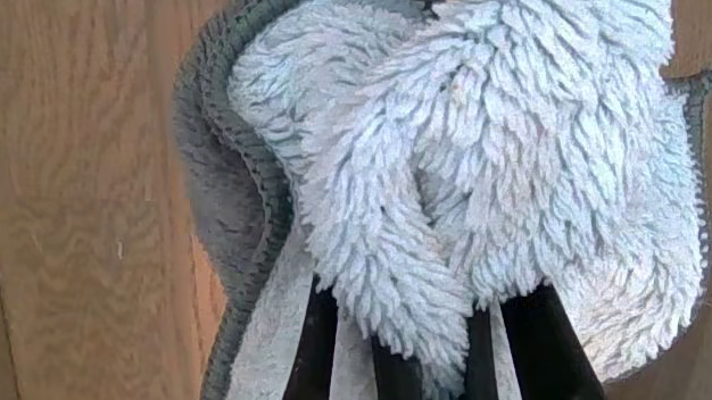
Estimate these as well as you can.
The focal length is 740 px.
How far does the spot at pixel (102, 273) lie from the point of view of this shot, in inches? 20
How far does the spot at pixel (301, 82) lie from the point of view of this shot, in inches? 5
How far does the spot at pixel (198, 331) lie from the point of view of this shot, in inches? 20
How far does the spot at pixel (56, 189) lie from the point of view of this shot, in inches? 19
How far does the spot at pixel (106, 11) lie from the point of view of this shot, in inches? 17
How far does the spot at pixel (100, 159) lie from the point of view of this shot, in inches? 18
